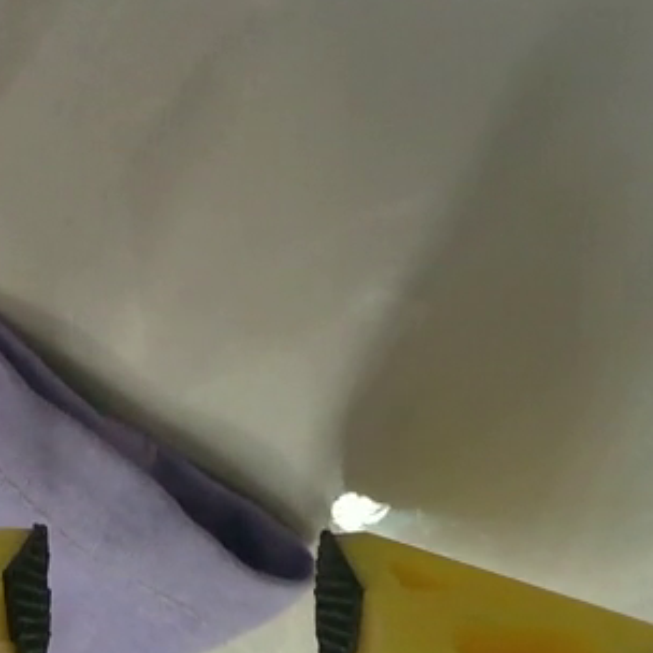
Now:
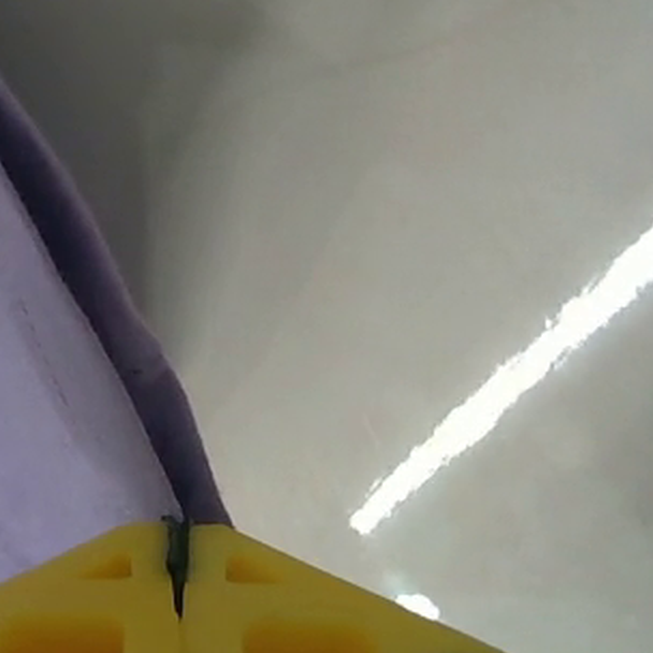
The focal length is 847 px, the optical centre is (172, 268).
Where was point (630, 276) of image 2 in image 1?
out of view
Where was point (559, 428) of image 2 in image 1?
out of view
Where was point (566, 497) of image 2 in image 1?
out of view
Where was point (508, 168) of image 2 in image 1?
out of view
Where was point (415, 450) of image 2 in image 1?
out of view
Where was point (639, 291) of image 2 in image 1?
out of view
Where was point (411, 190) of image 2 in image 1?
out of view
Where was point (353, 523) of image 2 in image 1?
out of view
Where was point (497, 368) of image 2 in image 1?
out of view
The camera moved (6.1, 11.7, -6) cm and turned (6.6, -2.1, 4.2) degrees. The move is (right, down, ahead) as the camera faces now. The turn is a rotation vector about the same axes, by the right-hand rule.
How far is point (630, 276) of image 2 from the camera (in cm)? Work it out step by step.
In image 1: out of view, so can't triangulate
Depth by eye ≈ 14.6 cm
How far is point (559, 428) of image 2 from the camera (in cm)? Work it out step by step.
In image 1: out of view, so can't triangulate
Depth by eye ≈ 16.3 cm
